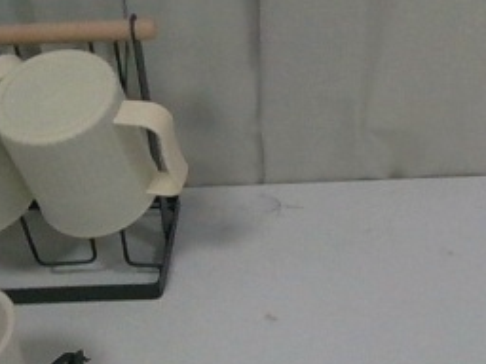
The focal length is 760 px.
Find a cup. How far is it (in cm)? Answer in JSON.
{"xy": [73, 135], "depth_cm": 42.2}
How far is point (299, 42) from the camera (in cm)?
55.7
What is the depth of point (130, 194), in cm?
48.1
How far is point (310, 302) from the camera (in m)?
0.520
